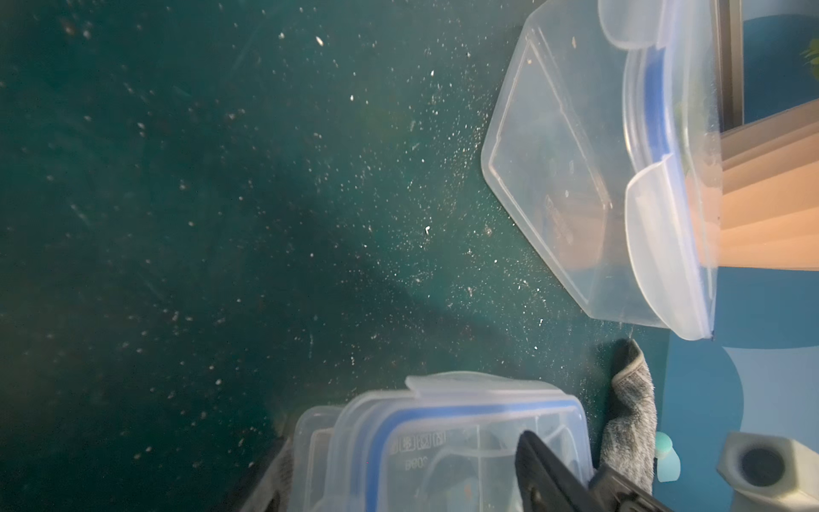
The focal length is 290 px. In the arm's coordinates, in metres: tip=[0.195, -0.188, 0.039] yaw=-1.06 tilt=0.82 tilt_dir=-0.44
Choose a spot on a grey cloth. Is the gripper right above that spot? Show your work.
Grey cloth: pixel (629, 432)
Going straight down, the gripper lands at: (358, 409)
Offset right in the image: about 0.310 m
Offset up in the image: about -0.108 m
Image right, in the arm's axes = (cos(yaw), sin(yaw)) = (cos(-1.06), sin(-1.06)) = (0.489, -0.872)
Image up, in the arm's axes = (-sin(yaw), cos(yaw)) = (0.872, 0.489)
Move = offset right * image right + offset up * image up = 0.310 * (0.489, -0.872) + (-0.108) * (0.872, 0.489) = (0.057, -0.323) m
Goal = tip + move = (0.195, -0.188) + (0.057, -0.323) = (0.252, -0.511) m
Distance to move = sqrt(0.057^2 + (-0.323)^2) = 0.328 m
Lined up (within 0.02 m)? 0.328 >= 0.02, so no
